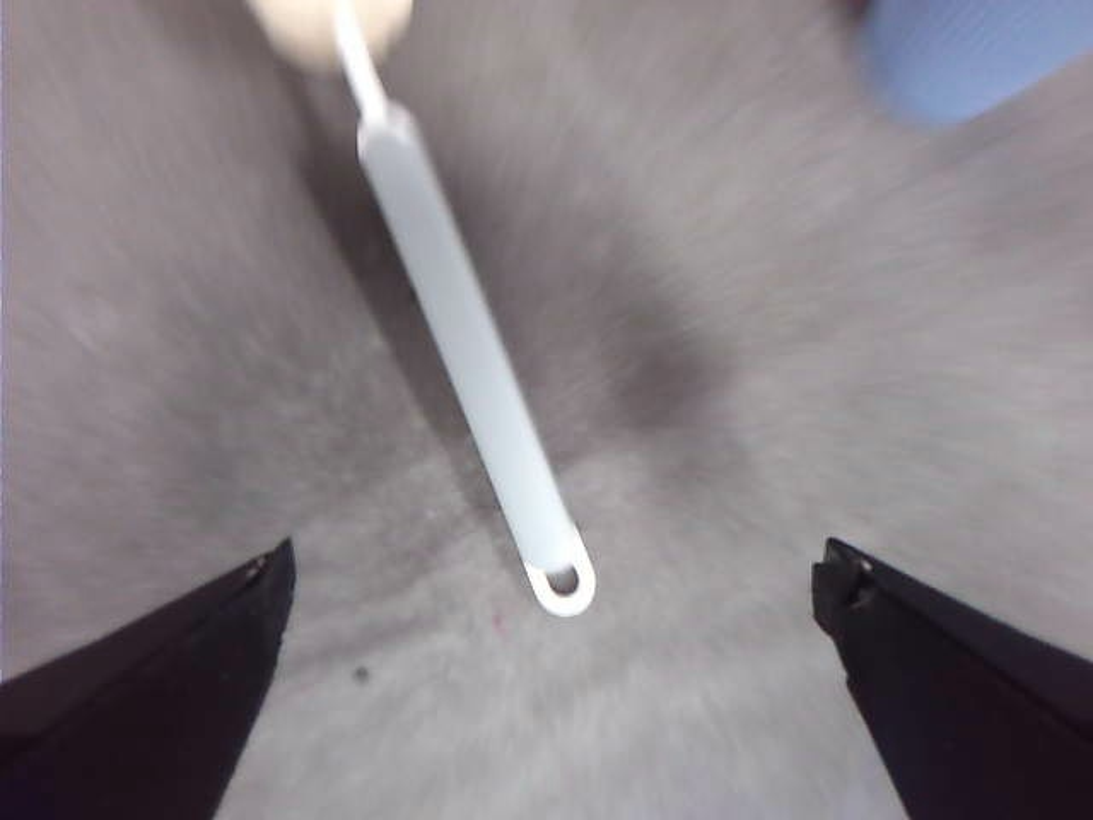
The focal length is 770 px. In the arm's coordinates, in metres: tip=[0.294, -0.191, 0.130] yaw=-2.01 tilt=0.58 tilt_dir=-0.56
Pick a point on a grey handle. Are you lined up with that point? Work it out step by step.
Grey handle: at (463, 342)
Spot straight below the gripper: (532, 574)
Error right in the picture ≈ -0.022 m
Error up in the picture ≈ 0.073 m
Picture right, in the arm's axes = (cos(yaw), sin(yaw)) = (cos(-2.01), sin(-2.01)) = (-0.425, -0.905)
Picture up, in the arm's axes = (-sin(yaw), cos(yaw)) = (0.905, -0.425)
Move = error right × picture right + error up × picture up = -0.022 × (-0.425, -0.905) + 0.073 × (0.905, -0.425) = (0.075, -0.011) m
Goal = tip + move = (0.294, -0.191) + (0.075, -0.011) = (0.369, -0.202) m
Length of the move = √(0.075² + (-0.011)²) = 0.076 m
Lined up (within 0.02 m)? 0.076 ≥ 0.02, so no
